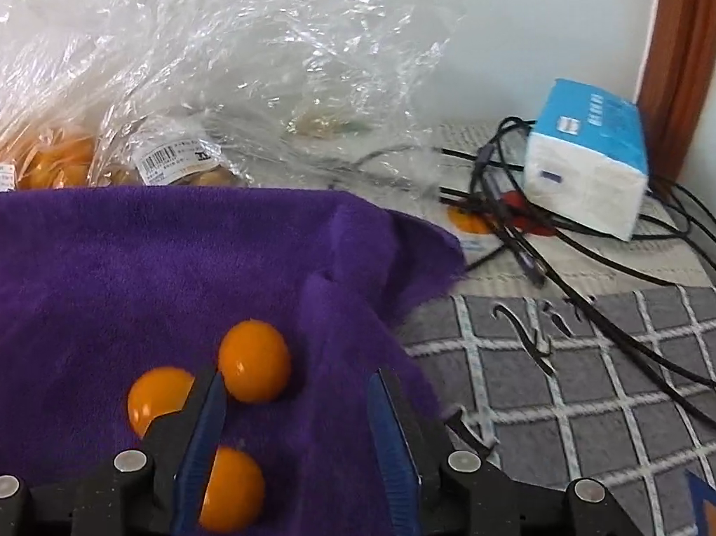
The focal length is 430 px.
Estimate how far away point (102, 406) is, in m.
0.186
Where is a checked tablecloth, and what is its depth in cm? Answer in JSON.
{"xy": [604, 389], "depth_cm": 17.0}
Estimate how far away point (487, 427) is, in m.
0.162
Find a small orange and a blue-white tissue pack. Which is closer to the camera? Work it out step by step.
Small orange: at (254, 361), depth ~ 17.2 cm
Blue-white tissue pack: at (587, 157), depth ~ 22.2 cm
Comparison: 17.2 < 22.2
Closer: small orange
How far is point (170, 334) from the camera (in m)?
0.213
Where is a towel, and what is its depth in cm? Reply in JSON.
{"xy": [149, 284], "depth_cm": 23.8}
